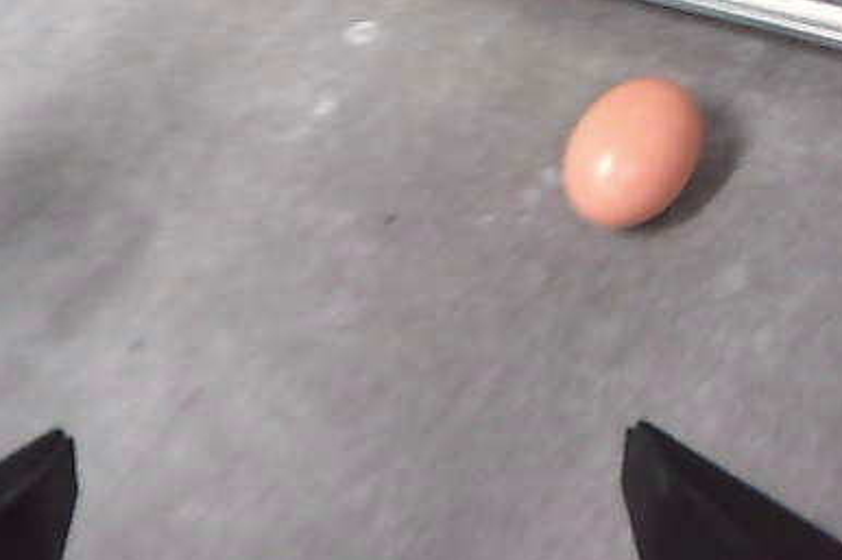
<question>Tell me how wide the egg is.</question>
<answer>4.5 cm</answer>
